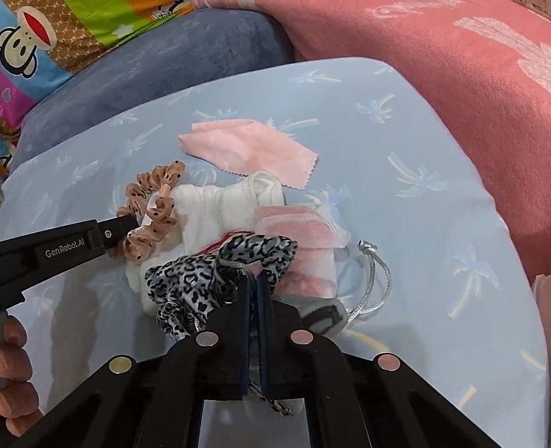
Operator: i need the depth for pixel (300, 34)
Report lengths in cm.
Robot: 44.5 centimetres, roughly.
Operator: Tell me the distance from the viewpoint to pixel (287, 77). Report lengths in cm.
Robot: Depth: 29.1 centimetres.
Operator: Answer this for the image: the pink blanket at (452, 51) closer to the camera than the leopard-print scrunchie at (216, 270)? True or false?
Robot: false
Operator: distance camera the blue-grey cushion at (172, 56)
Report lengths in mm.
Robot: Close to 467 millimetres.
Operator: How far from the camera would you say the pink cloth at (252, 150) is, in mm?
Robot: Depth: 219 millimetres.
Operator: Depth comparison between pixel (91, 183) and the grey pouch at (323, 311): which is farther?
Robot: Probably pixel (91, 183).
